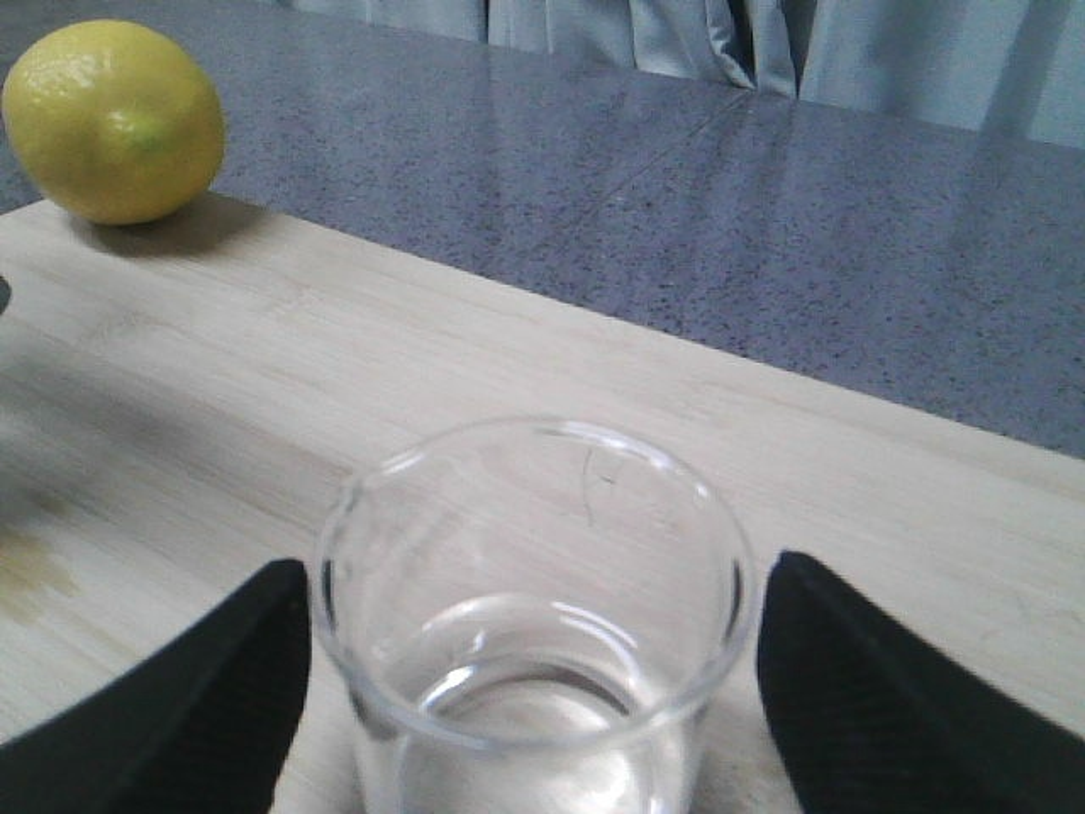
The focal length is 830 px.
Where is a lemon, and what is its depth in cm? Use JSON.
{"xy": [114, 126], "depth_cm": 25.0}
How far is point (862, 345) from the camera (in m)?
0.280
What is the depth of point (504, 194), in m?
0.381
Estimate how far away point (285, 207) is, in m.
0.361
